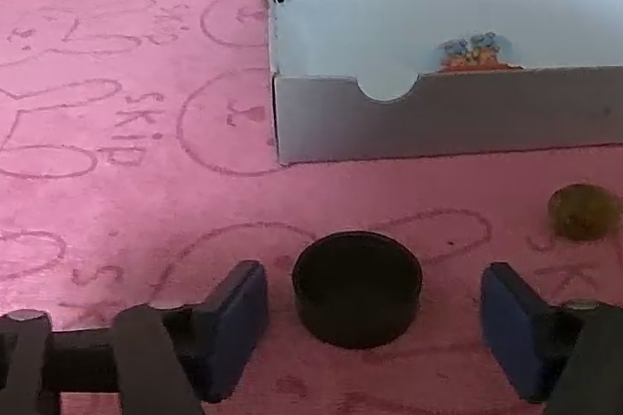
Operator: Would the shallow white box at (581, 115) be cut away before the middle if you cropped the photo bit by bit from its right side?
Robot: yes
Operator: To get the shallow white box at (581, 115) more centred, should the arm rotate the camera a bit right?
Robot: yes
